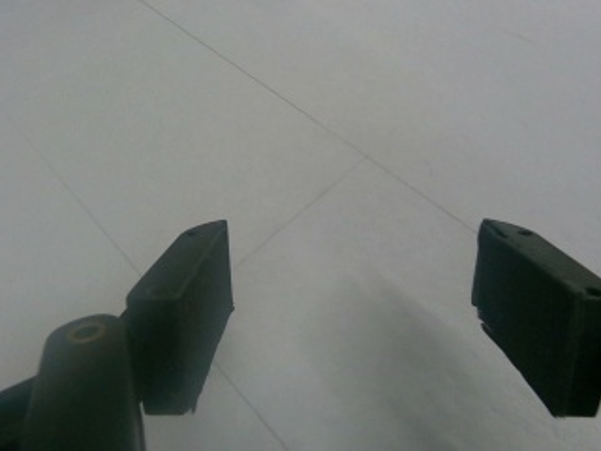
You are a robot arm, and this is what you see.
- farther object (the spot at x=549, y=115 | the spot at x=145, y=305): The spot at x=549, y=115.
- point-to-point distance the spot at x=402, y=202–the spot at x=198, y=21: 0.15 meters.
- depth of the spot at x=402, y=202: 0.15 meters.
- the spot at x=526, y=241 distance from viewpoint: 0.08 meters.
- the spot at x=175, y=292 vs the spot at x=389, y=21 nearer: The spot at x=175, y=292.
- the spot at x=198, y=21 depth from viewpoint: 0.22 meters.
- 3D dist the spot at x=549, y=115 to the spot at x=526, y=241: 0.11 meters.
